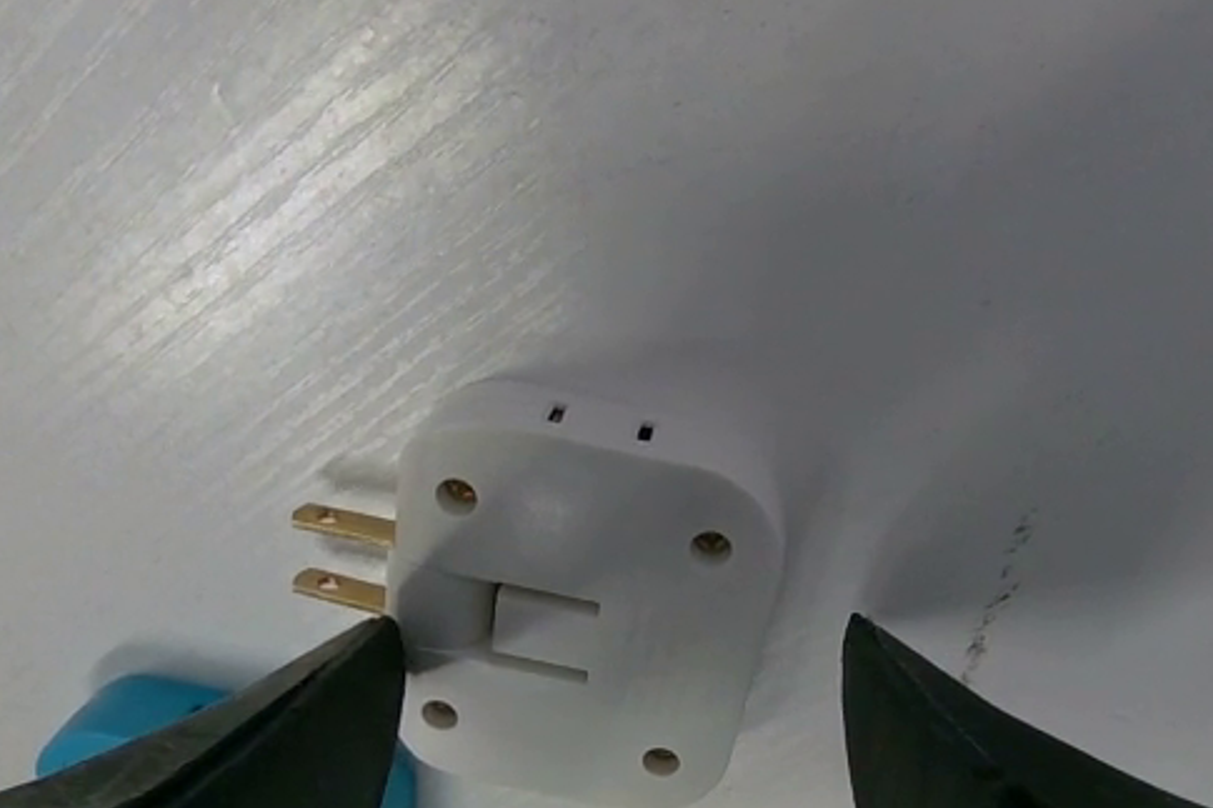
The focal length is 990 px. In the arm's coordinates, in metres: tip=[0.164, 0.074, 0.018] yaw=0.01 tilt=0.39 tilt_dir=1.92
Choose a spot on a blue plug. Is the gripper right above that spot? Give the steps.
Blue plug: at (128, 706)
Spot straight below the gripper: (617, 647)
Gap right in the image: about -0.088 m
Gap up in the image: about -0.022 m
Image right, in the arm's axes = (cos(yaw), sin(yaw)) = (cos(0.01), sin(0.01)) = (1.000, 0.010)
Image up, in the arm's axes = (-sin(yaw), cos(yaw)) = (-0.010, 1.000)
Move = gap right * image right + gap up * image up = -0.088 * (1.000, 0.010) + (-0.022) * (-0.010, 1.000) = (-0.088, -0.023) m
Goal = tip + move = (0.164, 0.074) + (-0.088, -0.023) = (0.076, 0.051) m
Distance to move = sqrt((-0.088)^2 + (-0.023)^2) = 0.091 m
Lined up (within 0.02 m)? 0.091 >= 0.02, so no
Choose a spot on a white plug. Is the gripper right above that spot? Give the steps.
White plug: at (586, 566)
Spot straight below the gripper: (617, 647)
Gap right in the image: about -0.004 m
Gap up in the image: about 0.015 m
Image right, in the arm's axes = (cos(yaw), sin(yaw)) = (cos(0.01), sin(0.01)) = (1.000, 0.010)
Image up, in the arm's axes = (-sin(yaw), cos(yaw)) = (-0.010, 1.000)
Move = gap right * image right + gap up * image up = -0.004 * (1.000, 0.010) + 0.015 * (-0.010, 1.000) = (-0.004, 0.015) m
Goal = tip + move = (0.164, 0.074) + (-0.004, 0.015) = (0.160, 0.089) m
Distance to move = sqrt((-0.004)^2 + 0.015^2) = 0.016 m
Lined up (within 0.02 m)? 0.016 < 0.02, so yes
